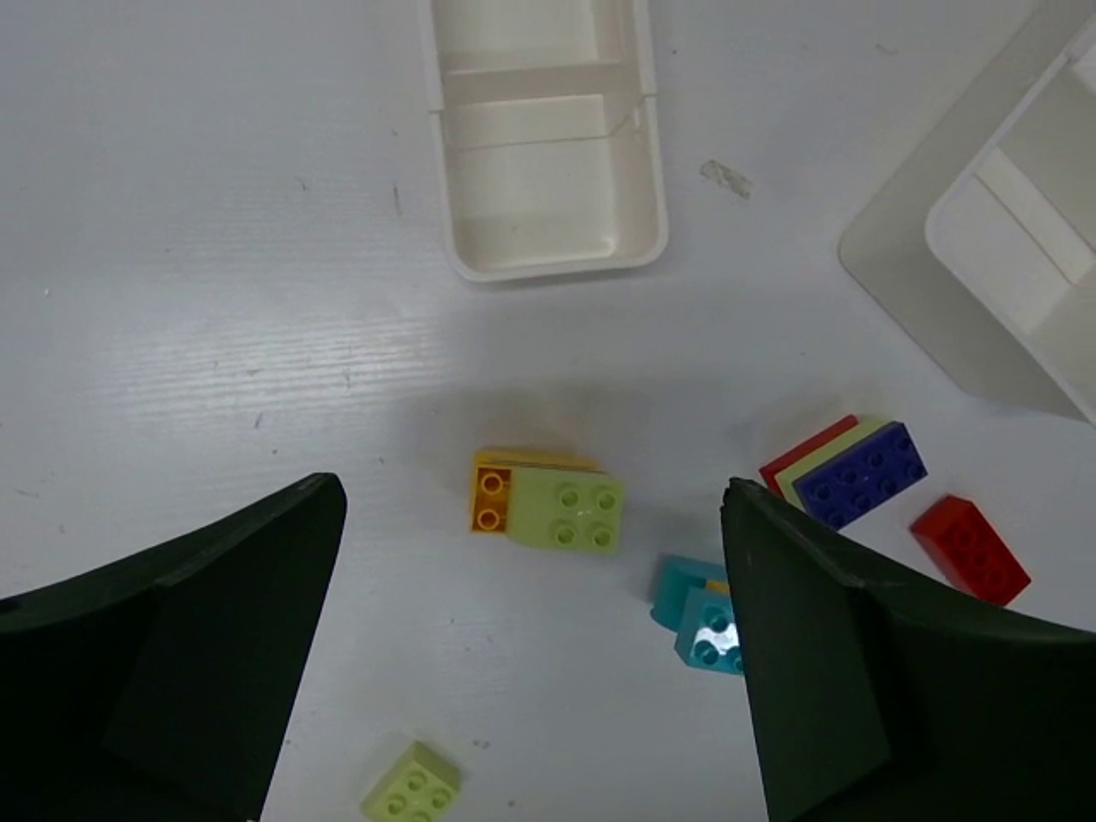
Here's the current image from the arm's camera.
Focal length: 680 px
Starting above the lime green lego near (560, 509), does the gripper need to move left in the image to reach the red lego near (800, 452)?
no
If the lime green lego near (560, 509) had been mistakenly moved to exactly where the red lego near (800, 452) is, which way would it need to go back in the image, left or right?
left
